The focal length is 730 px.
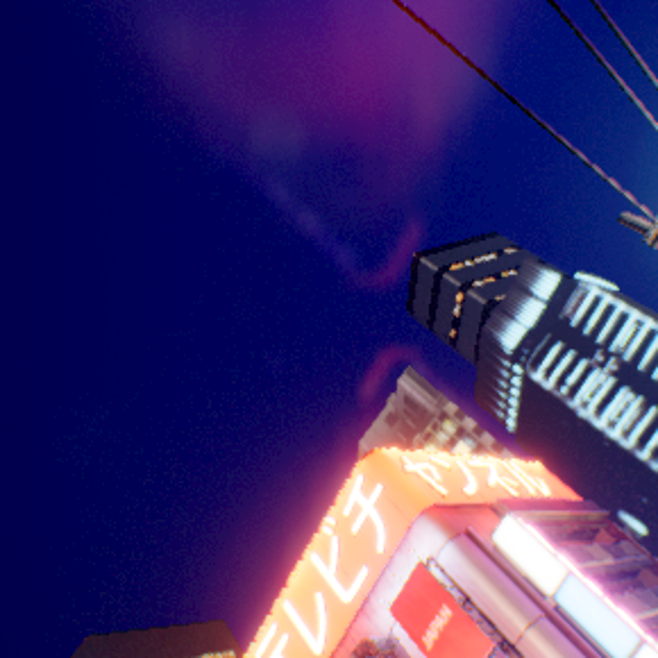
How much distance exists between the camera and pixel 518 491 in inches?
1460

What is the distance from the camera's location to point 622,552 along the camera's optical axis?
3620cm

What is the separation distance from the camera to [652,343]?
76861 millimetres

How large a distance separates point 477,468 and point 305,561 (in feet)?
32.8

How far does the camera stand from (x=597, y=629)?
25785mm

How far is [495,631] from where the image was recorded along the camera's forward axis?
2680cm

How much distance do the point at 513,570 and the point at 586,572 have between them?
227 inches

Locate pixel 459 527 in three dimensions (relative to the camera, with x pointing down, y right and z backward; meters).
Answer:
(8.38, 5.54, -29.80)

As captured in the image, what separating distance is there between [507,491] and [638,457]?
1845 inches

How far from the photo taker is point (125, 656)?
210ft

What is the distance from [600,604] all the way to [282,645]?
15267mm

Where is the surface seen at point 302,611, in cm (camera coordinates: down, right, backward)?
(1315, -104, -3368)

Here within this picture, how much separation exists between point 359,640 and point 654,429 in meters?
57.5

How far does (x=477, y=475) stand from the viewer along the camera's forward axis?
36263 millimetres

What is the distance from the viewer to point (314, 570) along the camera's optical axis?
1325 inches

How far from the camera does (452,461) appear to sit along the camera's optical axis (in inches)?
1428

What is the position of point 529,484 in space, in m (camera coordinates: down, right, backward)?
(8.69, 11.13, -38.95)

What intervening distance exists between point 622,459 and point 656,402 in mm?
7225
